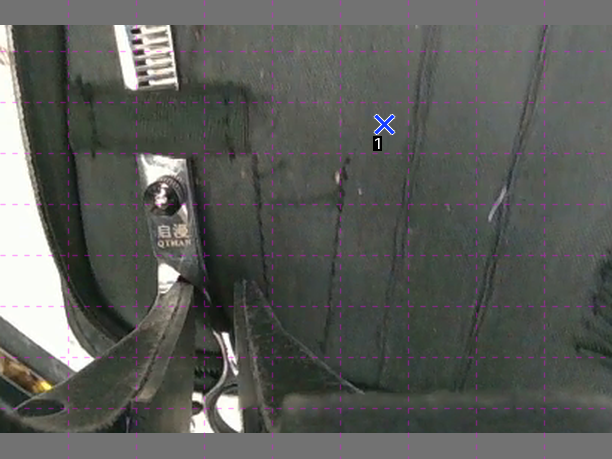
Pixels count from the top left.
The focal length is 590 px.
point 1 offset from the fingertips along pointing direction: 1.7 centimeters
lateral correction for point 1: Right by 3.8 centimeters
